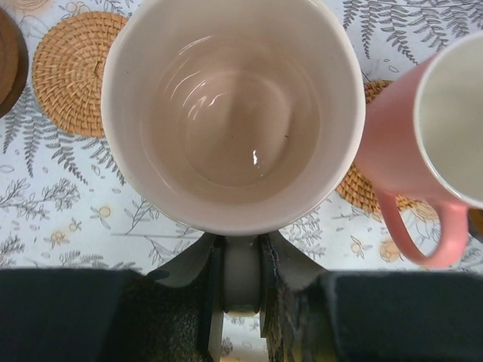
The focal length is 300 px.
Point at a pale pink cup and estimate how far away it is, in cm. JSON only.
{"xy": [419, 152], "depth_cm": 13.1}
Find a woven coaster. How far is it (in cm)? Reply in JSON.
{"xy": [71, 53], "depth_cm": 22.4}
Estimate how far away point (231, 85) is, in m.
0.142
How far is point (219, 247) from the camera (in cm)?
10.1
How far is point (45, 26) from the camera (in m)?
0.230
